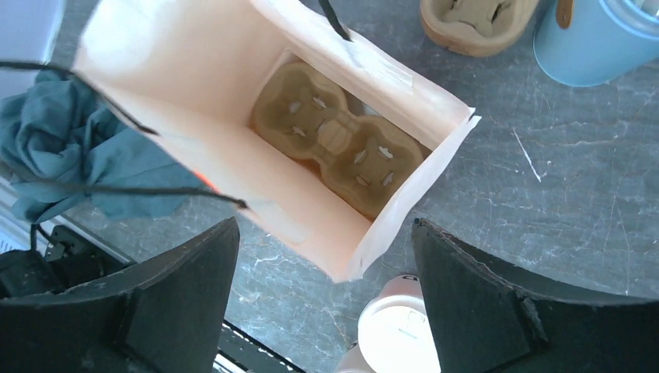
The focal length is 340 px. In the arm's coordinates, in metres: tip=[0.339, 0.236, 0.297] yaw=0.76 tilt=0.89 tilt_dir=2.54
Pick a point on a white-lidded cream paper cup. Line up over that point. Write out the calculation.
White-lidded cream paper cup: pixel (396, 343)
Going straight down, the gripper lands at: (381, 196)
Error right in the image ≈ 0.023 m
Error up in the image ≈ -0.136 m
Image right, in the arm's axes = (cos(yaw), sin(yaw)) = (cos(0.76), sin(0.76)) = (0.725, 0.689)
Image up, in the arm's axes = (-sin(yaw), cos(yaw)) = (-0.689, 0.725)
Move = error right × image right + error up × image up = 0.023 × (0.725, 0.689) + (-0.136) × (-0.689, 0.725) = (0.110, -0.083) m
Goal = tip + move = (0.339, 0.236) + (0.110, -0.083) = (0.449, 0.153) m
Length of the move = √(0.110² + (-0.083)²) = 0.138 m
Lined up before the move (within 0.02 m)? 0.138 ≥ 0.02, so no
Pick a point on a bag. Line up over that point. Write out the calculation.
Bag: pixel (184, 58)
Going straight down, the gripper lands at: (381, 196)
Error right in the image ≈ -0.155 m
Error up in the image ≈ 0.127 m
Image right, in the arm's axes = (cos(yaw), sin(yaw)) = (cos(0.76), sin(0.76)) = (0.725, 0.689)
Image up, in the arm's axes = (-sin(yaw), cos(yaw)) = (-0.689, 0.725)
Move = error right × image right + error up × image up = -0.155 × (0.725, 0.689) + 0.127 × (-0.689, 0.725) = (-0.200, -0.015) m
Goal = tip + move = (0.339, 0.236) + (-0.200, -0.015) = (0.139, 0.221) m
Length of the move = √((-0.200)² + (-0.015)²) = 0.201 m
Lined up before the move (within 0.02 m)? 0.201 ≥ 0.02, so no
